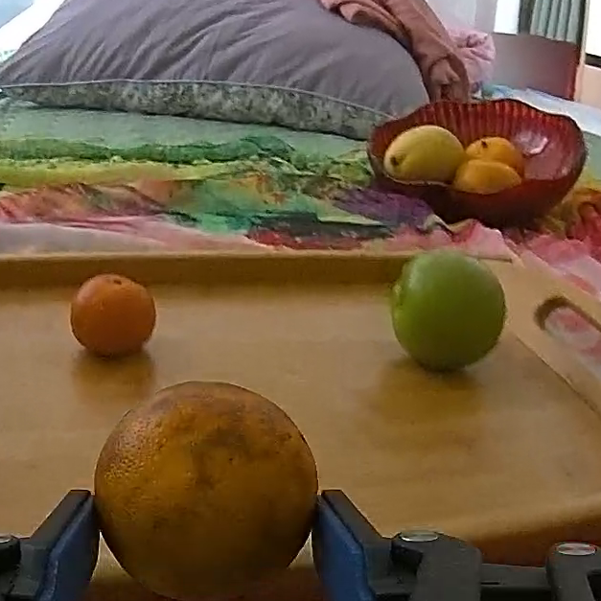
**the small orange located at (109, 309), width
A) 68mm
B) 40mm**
B

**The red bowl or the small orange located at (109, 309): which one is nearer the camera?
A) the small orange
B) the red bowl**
A

